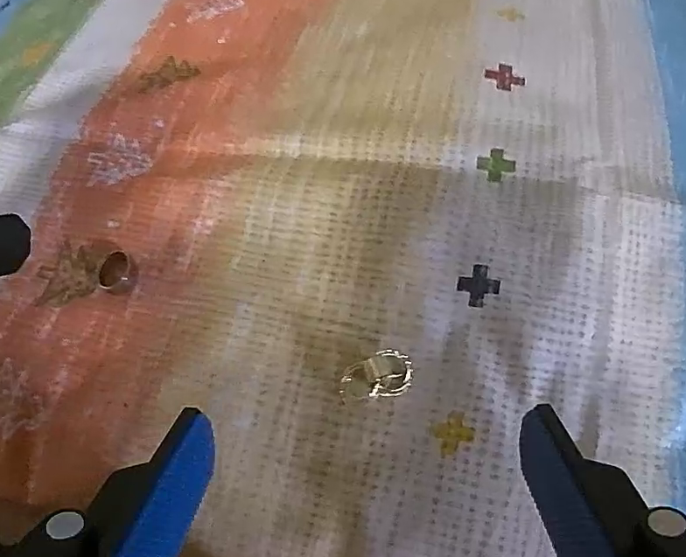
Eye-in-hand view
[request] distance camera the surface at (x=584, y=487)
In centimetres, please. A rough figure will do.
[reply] About 8 cm.
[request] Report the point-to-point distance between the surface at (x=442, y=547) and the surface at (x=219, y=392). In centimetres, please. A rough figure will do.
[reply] About 10 cm.
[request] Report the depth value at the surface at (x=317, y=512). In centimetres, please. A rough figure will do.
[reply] About 18 cm.
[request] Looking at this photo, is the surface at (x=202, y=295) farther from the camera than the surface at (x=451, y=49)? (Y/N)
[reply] N.
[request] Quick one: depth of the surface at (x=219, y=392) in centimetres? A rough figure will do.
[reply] About 20 cm.
